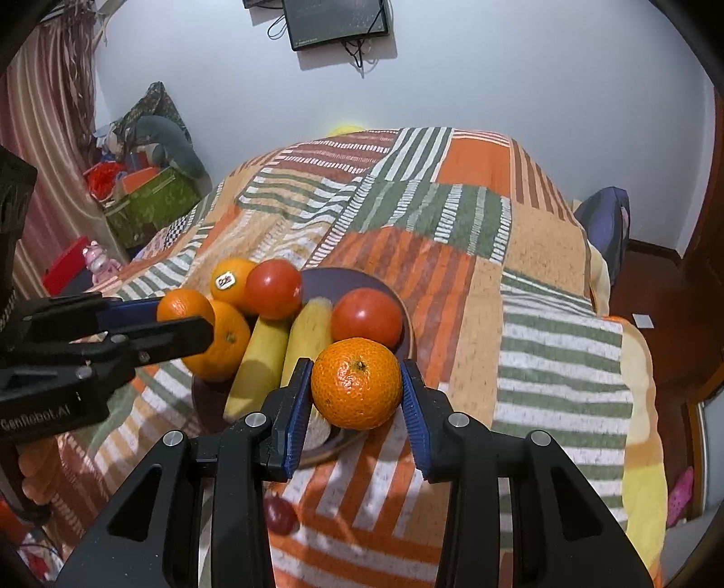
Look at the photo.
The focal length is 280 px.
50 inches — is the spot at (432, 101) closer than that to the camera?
Yep.
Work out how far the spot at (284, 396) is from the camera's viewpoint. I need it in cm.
Around 9.0 centimeters.
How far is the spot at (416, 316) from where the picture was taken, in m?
Around 0.231 meters.
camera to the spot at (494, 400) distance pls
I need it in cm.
Around 16.1 centimeters.
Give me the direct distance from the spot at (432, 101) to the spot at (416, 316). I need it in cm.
Around 108.9 centimeters.
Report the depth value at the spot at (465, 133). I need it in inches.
Around 18.0 inches.
